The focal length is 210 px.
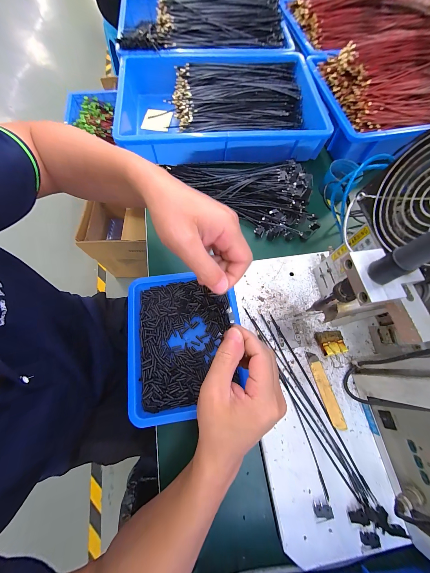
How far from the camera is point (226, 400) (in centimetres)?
18.8

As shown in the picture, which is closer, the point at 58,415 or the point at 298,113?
the point at 58,415

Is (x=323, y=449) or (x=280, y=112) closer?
(x=323, y=449)

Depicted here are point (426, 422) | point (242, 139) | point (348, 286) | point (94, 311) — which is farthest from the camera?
point (94, 311)

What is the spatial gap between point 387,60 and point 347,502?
2.533 ft

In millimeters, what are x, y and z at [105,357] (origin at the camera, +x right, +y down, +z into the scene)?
(-241, 155, 457)

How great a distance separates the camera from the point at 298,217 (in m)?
0.404

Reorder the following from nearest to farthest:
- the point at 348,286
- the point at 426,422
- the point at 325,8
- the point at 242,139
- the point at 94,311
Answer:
1. the point at 348,286
2. the point at 426,422
3. the point at 242,139
4. the point at 94,311
5. the point at 325,8

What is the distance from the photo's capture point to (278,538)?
0.255m

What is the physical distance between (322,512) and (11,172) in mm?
532

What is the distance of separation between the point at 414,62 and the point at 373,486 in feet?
2.464

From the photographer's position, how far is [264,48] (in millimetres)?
524

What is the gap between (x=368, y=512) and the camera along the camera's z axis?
246 millimetres

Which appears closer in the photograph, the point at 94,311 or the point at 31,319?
the point at 31,319

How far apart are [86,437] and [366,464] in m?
0.444

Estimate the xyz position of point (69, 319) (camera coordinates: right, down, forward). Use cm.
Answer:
(-23.7, 5.4, 34.0)

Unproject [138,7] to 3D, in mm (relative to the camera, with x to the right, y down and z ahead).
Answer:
(-211, -767, 572)

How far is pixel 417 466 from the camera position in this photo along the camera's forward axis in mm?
241

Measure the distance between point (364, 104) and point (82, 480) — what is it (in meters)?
1.006

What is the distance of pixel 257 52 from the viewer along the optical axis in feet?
1.719

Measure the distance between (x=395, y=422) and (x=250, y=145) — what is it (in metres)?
0.524

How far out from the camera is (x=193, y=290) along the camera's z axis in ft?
1.153

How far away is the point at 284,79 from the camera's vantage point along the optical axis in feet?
1.723
